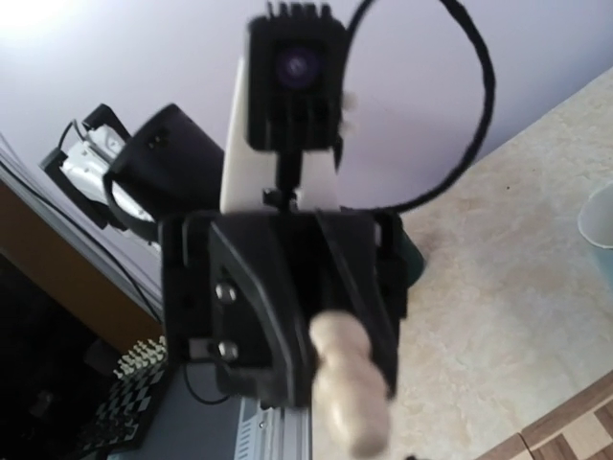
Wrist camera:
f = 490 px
Prompt: Give the depth of point [587, 275] relative to the camera.
[1] 667 mm
[2] 464 mm
Response: 2

Prompt: Depth of point [579, 268] from the viewer?
[1] 478 mm
[2] 1034 mm
Response: 1

Prompt: What's the z-distance of point [340, 255] from the camera?
[1] 102 mm
[2] 161 mm
Response: 2

